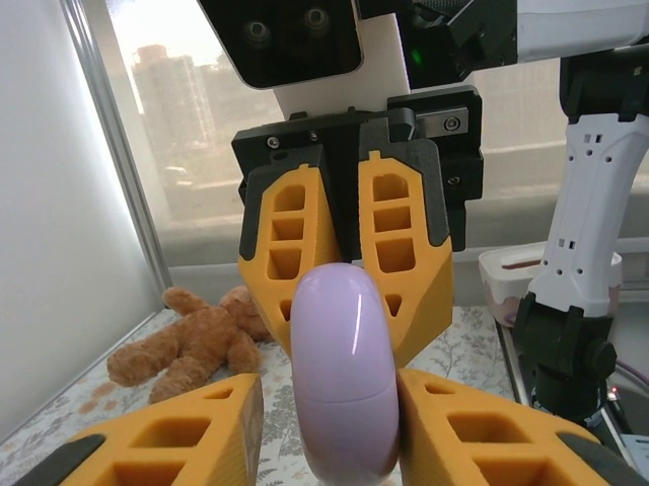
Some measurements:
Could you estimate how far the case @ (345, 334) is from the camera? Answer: 7.5 cm
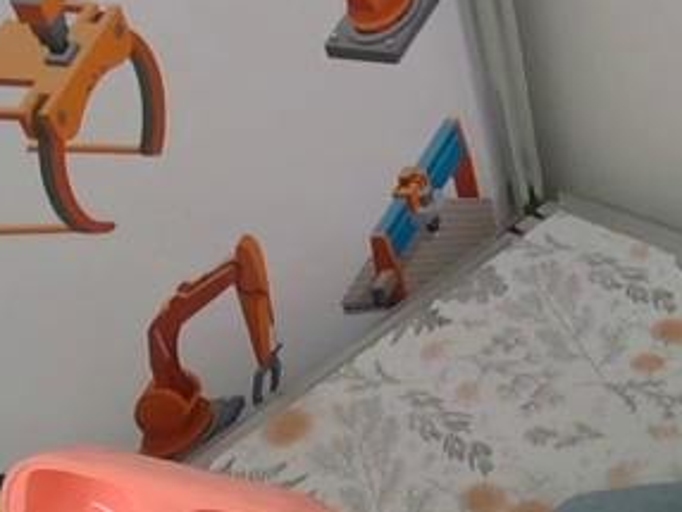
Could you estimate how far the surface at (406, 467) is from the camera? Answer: 66.7 cm
